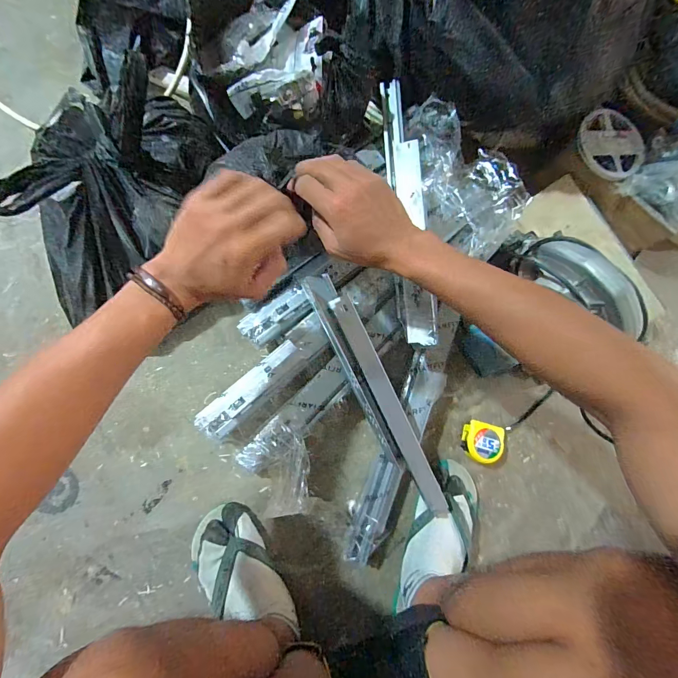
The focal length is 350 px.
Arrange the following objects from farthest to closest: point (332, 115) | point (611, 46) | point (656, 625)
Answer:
1. point (611, 46)
2. point (332, 115)
3. point (656, 625)

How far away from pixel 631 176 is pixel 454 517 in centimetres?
67.7

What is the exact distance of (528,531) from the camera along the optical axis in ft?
1.980

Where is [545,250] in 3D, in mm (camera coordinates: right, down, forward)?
(329, -140, 549)

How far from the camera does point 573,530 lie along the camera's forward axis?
61.9cm

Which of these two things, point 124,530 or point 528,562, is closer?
point 528,562

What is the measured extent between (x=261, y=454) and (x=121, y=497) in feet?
0.768

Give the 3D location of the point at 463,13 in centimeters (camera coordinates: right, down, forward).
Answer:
(16.4, -43.0, 45.5)

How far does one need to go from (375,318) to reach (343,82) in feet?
1.064

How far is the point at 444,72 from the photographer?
504 mm

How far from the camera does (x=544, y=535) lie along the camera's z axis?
0.606 m

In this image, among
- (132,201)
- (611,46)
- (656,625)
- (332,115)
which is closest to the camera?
(656,625)

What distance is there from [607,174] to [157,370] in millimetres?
866

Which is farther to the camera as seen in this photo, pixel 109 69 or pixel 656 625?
pixel 109 69

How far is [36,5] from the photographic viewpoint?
1.957 feet

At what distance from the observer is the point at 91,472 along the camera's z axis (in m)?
0.531

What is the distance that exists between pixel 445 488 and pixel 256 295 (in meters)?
0.454

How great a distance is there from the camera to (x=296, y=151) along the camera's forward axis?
0.402 meters

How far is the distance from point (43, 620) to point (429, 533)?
577 mm

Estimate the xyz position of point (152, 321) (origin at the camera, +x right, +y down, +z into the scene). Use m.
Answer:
(-0.156, -0.015, 0.289)

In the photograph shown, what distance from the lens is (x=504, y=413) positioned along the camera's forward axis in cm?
63.2

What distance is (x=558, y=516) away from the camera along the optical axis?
0.619 meters

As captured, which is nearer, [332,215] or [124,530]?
[332,215]
